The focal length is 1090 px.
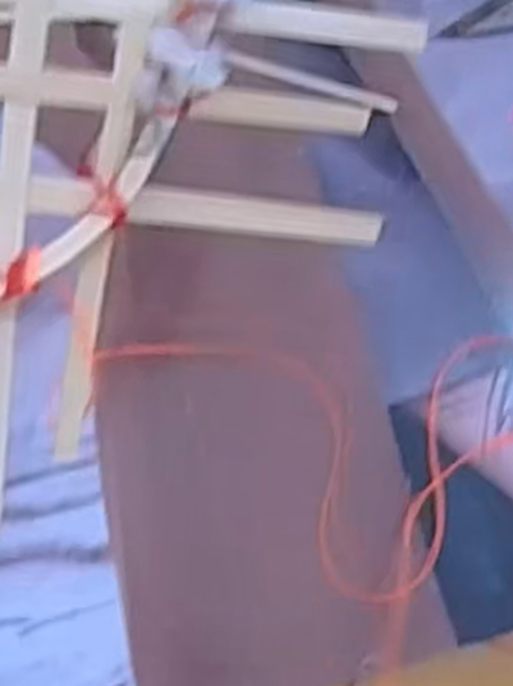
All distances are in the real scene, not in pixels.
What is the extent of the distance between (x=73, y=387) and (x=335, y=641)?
86 mm

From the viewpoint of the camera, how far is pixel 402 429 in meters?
0.249

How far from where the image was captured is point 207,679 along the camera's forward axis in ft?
0.761

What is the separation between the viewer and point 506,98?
0.884ft

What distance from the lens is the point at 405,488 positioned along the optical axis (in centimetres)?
24.5

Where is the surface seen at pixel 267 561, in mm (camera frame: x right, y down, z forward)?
(2, 49, 240)

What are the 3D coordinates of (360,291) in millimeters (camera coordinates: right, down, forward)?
(24, -11, 256)

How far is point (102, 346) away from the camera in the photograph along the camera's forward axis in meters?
0.245

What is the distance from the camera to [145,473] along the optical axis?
0.794 feet

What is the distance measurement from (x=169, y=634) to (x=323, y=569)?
1.46 inches

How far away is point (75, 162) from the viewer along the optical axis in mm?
257

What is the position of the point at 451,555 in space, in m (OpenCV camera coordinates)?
(0.045, 0.048, 0.243)

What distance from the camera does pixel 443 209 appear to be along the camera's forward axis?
10.34 inches

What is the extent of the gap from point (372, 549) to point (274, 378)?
0.147ft

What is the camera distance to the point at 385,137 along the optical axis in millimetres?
265

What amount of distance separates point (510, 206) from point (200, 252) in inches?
2.96

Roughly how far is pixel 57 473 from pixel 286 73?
0.351 feet
